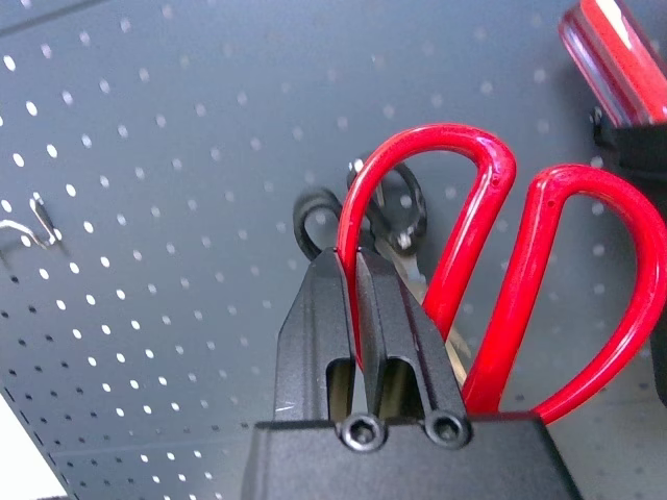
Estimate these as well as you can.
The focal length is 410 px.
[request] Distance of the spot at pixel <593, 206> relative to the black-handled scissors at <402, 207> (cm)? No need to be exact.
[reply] Approximately 11 centimetres.
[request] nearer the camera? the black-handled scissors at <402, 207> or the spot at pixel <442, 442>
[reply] Looks like the spot at pixel <442, 442>.
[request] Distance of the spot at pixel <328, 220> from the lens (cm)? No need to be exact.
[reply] About 25 centimetres from the camera.
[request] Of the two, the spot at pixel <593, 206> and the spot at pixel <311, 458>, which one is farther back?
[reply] The spot at pixel <593, 206> is more distant.
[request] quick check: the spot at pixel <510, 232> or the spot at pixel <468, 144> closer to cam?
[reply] Looks like the spot at pixel <468, 144>.
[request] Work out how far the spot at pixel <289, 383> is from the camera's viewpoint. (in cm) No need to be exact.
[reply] 8 centimetres or so.
